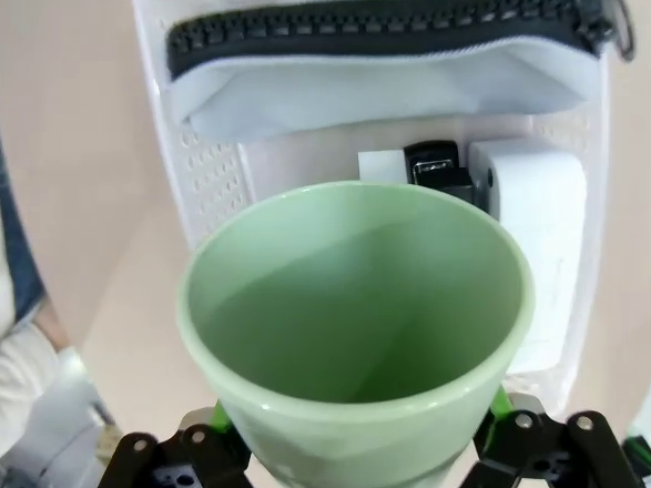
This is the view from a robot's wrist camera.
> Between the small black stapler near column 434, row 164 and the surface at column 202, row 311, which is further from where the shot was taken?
The small black stapler near column 434, row 164
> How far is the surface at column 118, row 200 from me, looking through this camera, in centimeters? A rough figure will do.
28 centimeters
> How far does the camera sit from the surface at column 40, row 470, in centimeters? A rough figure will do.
207 centimeters
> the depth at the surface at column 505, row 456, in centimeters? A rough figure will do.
8 centimeters
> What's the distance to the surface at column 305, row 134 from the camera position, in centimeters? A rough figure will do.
25 centimeters
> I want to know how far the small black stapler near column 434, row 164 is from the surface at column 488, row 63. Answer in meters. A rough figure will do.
0.08 meters
